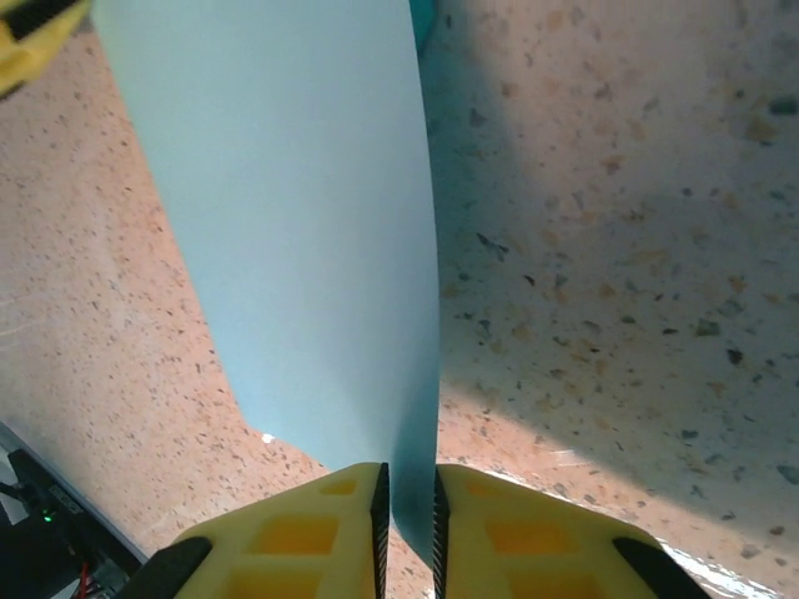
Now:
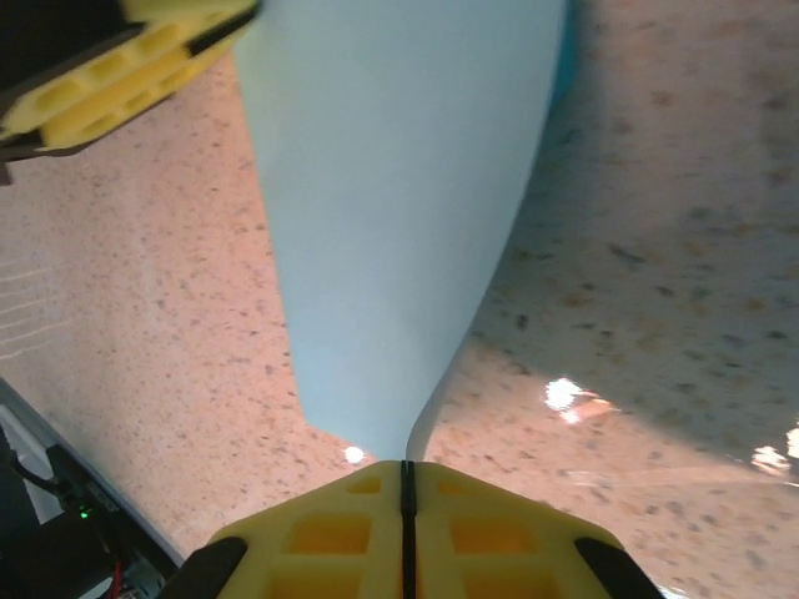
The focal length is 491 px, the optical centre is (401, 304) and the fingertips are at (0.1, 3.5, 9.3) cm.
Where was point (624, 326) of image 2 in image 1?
[499, 315]
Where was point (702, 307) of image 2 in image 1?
[562, 294]
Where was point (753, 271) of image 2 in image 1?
[602, 257]
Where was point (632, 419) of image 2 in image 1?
[515, 406]
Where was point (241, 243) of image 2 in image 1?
[159, 243]
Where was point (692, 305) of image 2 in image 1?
[554, 292]
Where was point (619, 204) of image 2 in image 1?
[482, 195]
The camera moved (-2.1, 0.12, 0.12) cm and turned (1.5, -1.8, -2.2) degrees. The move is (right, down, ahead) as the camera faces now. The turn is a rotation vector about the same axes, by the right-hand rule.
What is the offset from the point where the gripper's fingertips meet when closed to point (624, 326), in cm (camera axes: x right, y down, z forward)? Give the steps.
In image 1: (499, 315)
Lens distortion: small
Without the rotation = (499, 315) rotated by (-1.5, 1.8, 2.2) degrees = (515, 332)
Shift in x = 515 - 624 = -109 px
Pixels from centre = 515 - 401 = 114 px
Depth = (focal length × move right - pixels from centre × move ahead) / shift = (491 × (-2.1) - 114 × 0.12) / (-109) = (-1031.1 - 13.68) / (-109) = -1044.78 / (-109) = 9.6 cm
Right of the camera = (x - centre x) × depth / focal length = (624 - 401) × 9.6 / 491 = 4.4 cm
Down from the camera = (y - centre y) × depth / focal length = (326 - 304) × 9.6 / 491 = 0.4 cm
Offset = (right, down, depth) - fingertips = (4.4, 0.4, 9.6) - (0.1, 3.5, 9.3) = (4.3, -3.1, 0.3) cm
Between the fingers? no
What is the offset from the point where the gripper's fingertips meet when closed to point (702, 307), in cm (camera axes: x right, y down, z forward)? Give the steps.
In image 1: (562, 294)
Lens distortion: small
Without the rotation = (562, 294) rotated by (-1.5, 1.8, 2.2) degrees = (579, 313)
Shift in x = 579 - 702 = -123 px
Pixels from centre = 579 - 401 = 178 px
Depth = (focal length × move right - pixels from centre × move ahead) / shift = (491 × (-2.1) - 178 × 0.12) / (-123) = (-1031.1 - 21.36) / (-123) = -1052.46 / (-123) = 8.6 cm
Right of the camera = (x - centre x) × depth / focal length = (702 - 401) × 8.6 / 491 = 5.3 cm
Down from the camera = (y - centre y) × depth / focal length = (307 - 304) × 8.6 / 491 = 0.1 cm
Offset = (right, down, depth) - fingertips = (5.3, 0.1, 8.6) - (0.1, 3.5, 9.3) = (5.2, -3.4, -0.7) cm
Between the fingers? no
